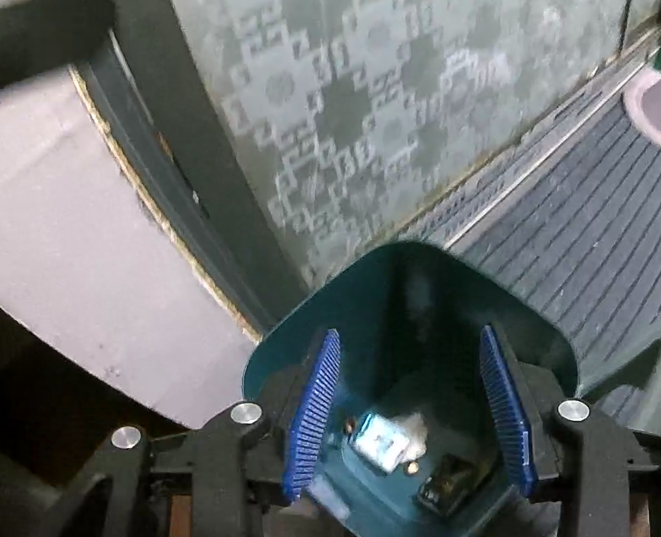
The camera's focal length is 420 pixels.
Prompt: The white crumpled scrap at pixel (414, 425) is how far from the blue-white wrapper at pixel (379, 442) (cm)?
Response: approx 5 cm

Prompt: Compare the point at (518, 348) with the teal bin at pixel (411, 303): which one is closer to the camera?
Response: Closer: the point at (518, 348)

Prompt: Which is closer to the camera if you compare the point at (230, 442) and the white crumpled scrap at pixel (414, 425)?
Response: The point at (230, 442) sits closer.

